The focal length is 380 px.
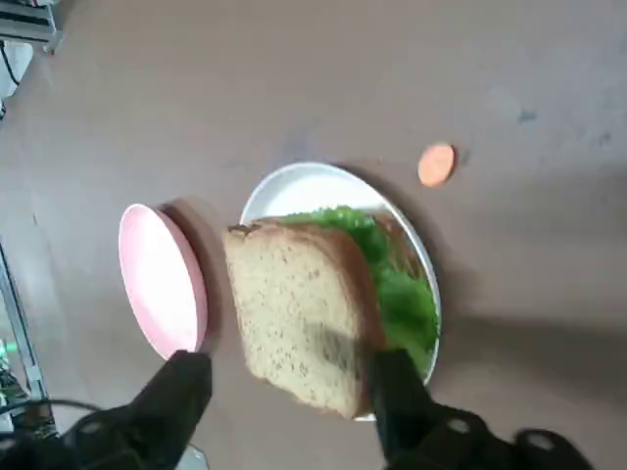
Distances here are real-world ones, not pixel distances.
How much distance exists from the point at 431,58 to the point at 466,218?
87mm

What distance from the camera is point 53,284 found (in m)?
1.01

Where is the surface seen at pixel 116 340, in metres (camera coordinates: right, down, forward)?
(-0.378, 0.191, 0.710)

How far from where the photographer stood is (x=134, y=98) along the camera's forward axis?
17.56 inches

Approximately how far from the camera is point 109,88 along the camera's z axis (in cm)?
49.1

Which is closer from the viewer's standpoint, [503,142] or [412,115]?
[503,142]

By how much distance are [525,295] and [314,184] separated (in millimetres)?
146

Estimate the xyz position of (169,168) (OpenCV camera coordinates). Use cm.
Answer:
(-16.4, -7.9, 42.3)

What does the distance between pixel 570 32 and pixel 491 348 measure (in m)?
0.16

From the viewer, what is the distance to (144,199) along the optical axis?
1.592 ft

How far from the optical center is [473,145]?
0.19m

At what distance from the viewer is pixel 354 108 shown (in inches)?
9.39

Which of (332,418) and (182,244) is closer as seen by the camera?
(332,418)

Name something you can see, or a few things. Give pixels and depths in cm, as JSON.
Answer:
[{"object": "small orange scrap", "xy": [436, 164], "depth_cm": 20.6}]

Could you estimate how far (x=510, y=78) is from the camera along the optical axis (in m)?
0.17

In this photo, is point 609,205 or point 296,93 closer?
point 609,205

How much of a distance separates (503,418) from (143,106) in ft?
1.50

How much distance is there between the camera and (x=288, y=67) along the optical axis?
27.0 centimetres
